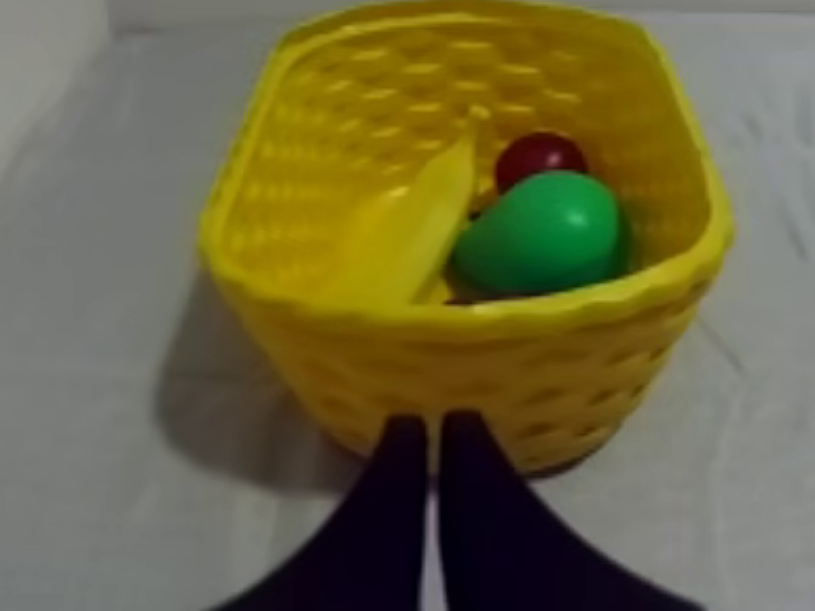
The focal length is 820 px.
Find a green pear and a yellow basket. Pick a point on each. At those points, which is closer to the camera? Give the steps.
Green pear: pixel (545, 233), depth ~ 33.9 cm
Yellow basket: pixel (337, 332), depth ~ 24.4 cm
Compare the depths: 24.4 < 33.9
Closer to the camera: yellow basket
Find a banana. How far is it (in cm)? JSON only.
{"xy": [401, 227], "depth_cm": 38.6}
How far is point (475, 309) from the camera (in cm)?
23.3
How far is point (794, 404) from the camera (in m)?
0.317
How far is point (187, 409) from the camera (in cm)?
34.3
